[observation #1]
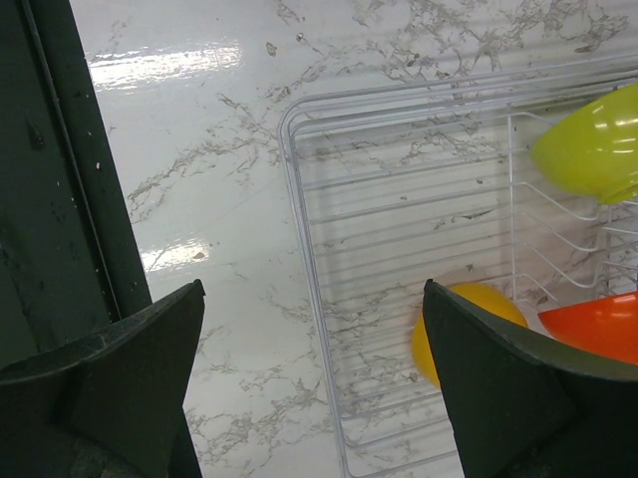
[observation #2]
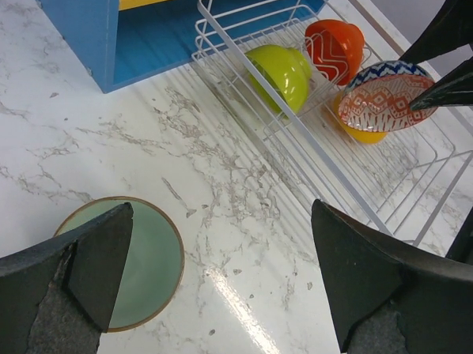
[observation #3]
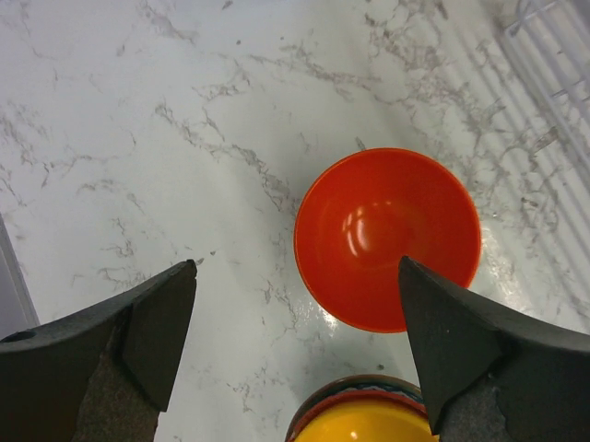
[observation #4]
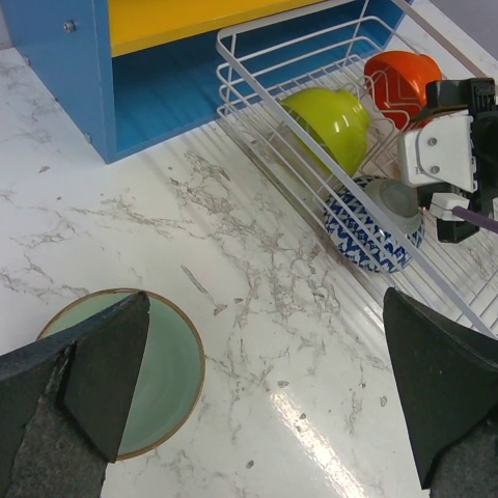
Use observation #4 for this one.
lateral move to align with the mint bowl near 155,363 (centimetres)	9.1 to the left
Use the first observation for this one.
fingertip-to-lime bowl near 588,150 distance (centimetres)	25.3
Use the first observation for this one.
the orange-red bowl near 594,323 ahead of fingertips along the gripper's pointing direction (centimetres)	6.4
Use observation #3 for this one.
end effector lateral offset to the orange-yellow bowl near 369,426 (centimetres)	4.4 to the right
